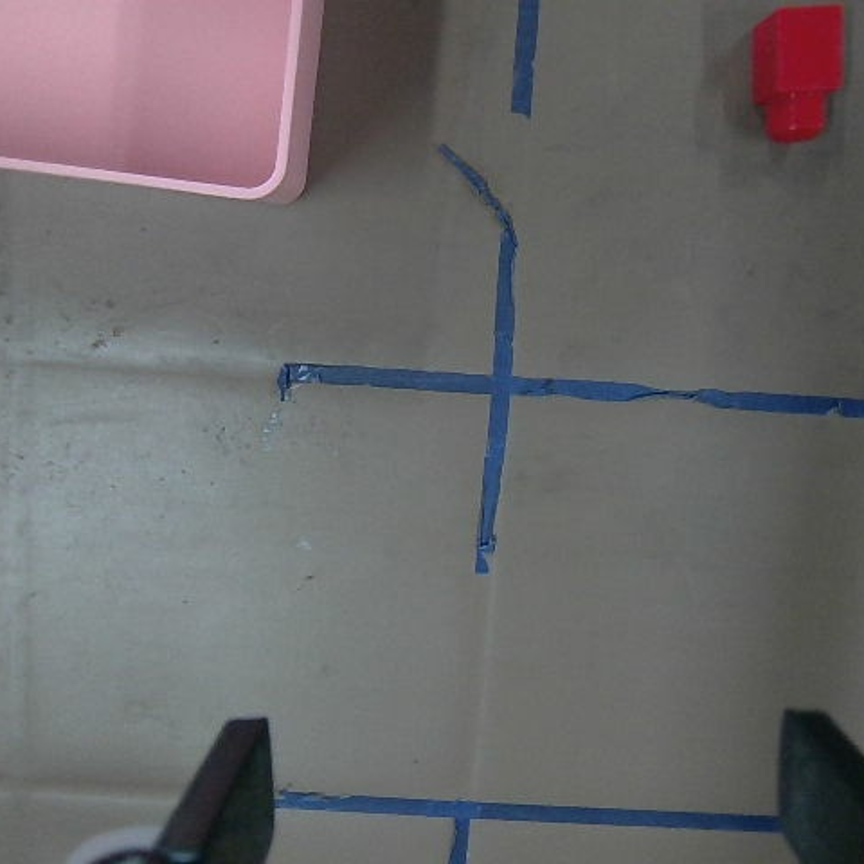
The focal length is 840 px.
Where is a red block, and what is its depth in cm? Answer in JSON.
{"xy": [794, 69], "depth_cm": 38.5}
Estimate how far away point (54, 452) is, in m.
0.44
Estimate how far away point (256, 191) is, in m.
0.32
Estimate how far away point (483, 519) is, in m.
0.45
